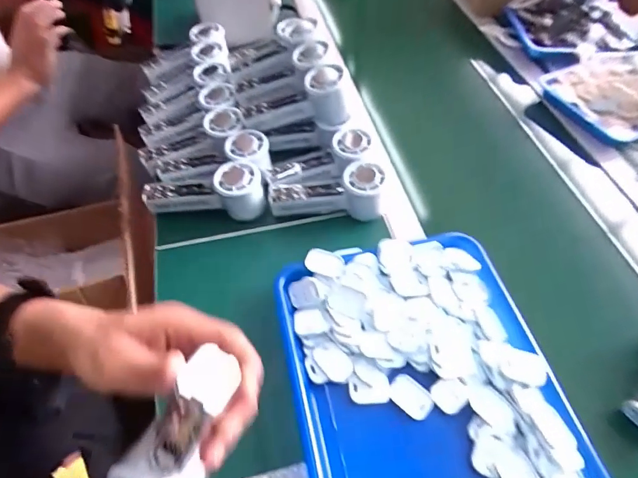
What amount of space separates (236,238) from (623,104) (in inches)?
24.28

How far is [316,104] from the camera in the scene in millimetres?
534

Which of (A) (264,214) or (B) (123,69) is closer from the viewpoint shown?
(A) (264,214)

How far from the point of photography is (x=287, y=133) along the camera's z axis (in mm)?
581

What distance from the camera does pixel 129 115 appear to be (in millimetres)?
1260

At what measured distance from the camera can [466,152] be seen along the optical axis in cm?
193.3

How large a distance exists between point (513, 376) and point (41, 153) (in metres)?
0.874

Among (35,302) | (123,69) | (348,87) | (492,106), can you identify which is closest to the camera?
(35,302)

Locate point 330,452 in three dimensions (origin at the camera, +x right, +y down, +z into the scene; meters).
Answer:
(0.011, 0.210, 0.396)

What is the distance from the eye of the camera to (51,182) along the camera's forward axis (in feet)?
2.550

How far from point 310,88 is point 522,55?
0.461 metres

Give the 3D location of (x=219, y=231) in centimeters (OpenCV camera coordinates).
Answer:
(-12.9, -1.0, 52.7)

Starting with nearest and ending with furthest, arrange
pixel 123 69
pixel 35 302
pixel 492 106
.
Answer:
1. pixel 35 302
2. pixel 123 69
3. pixel 492 106

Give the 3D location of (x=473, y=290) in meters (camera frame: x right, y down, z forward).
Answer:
(0.172, 0.057, 0.449)

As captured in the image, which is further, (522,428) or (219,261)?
(219,261)

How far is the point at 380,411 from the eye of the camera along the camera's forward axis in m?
0.402

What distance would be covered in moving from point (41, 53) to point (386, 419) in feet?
2.715

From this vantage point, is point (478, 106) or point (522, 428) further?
point (478, 106)

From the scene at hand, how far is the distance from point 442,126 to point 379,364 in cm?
178.9

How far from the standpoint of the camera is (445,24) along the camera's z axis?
141.8 centimetres

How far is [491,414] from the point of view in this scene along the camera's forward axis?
0.384m

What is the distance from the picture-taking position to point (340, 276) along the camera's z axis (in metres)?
0.449

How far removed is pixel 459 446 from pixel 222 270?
0.370 m
